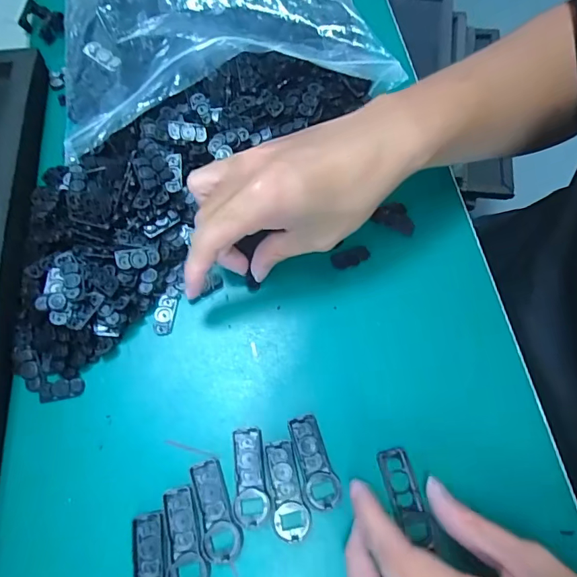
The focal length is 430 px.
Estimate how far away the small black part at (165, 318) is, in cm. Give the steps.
Edge pixels: (168, 295), (159, 335)
Actual size ≈ 2.9 cm
Apparent size = √((168 - 159)² + (335 - 295)²) = 41 px
Distance from the camera = focal length · actual size / apparent size = 430 · 2.9 / 41 = 30.4 cm
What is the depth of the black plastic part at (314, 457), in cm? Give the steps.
Edge pixels: (304, 415), (327, 510)
Actual size ≈ 5.9 cm
Apparent size = √((327 - 304)² + (510 - 415)²) = 98 px
Distance from the camera = focal length · actual size / apparent size = 430 · 5.9 / 98 = 25.9 cm
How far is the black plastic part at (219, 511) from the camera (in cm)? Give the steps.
Edge pixels: (209, 459), (226, 563)
Actual size ≈ 6.1 cm
Apparent size = √((226 - 209)² + (563 - 459)²) = 105 px
Distance from the camera = focal length · actual size / apparent size = 430 · 6.1 / 105 = 25.0 cm
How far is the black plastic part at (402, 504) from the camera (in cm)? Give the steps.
Edge pixels: (387, 449), (424, 548)
Actual size ≈ 6.3 cm
Apparent size = √((424 - 387)² + (548 - 449)²) = 106 px
Distance from the camera = focal length · actual size / apparent size = 430 · 6.3 / 106 = 25.6 cm
